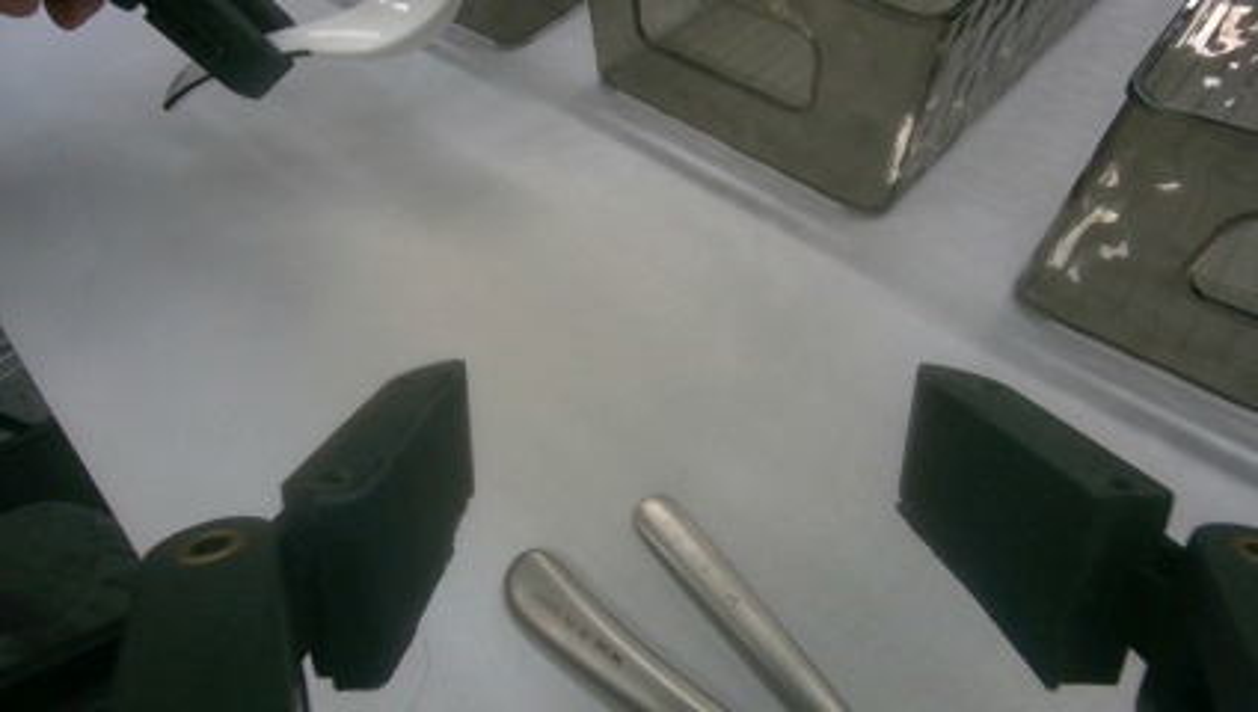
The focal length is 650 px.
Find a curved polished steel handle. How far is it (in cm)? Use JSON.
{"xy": [556, 609], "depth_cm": 16.6}
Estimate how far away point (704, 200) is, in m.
0.253
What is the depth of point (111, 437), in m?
0.211
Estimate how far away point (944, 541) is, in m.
0.091
